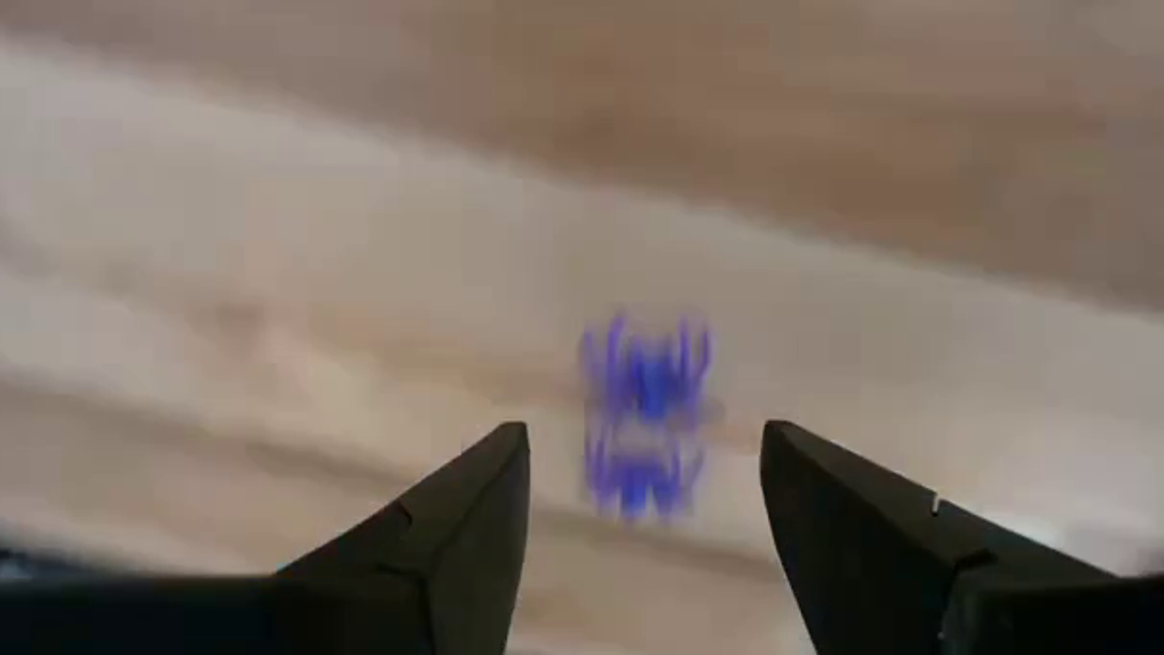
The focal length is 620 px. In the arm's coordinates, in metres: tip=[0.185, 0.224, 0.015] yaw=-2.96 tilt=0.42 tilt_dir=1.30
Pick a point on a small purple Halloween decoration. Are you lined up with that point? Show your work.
Small purple Halloween decoration: at (646, 375)
Going straight down, the gripper lands at: (667, 376)
Gap right in the image ≈ -0.003 m
Gap up in the image ≈ 0.000 m
Image right, in the arm's axes = (cos(yaw), sin(yaw)) = (cos(-2.96), sin(-2.96)) = (-0.984, -0.181)
Image up, in the arm's axes = (-sin(yaw), cos(yaw)) = (0.181, -0.984)
Move = gap right · image right + gap up · image up = -0.003 · (-0.984, -0.181) + 0.000 · (0.181, -0.984) = (0.003, 0.001) m
Goal = tip + move = (0.185, 0.224) + (0.003, 0.001) = (0.188, 0.225) m
Distance to move = √(0.003² + 0.001²) = 0.003 m
Lined up (within 0.02 m)? 0.003 < 0.02, so yes
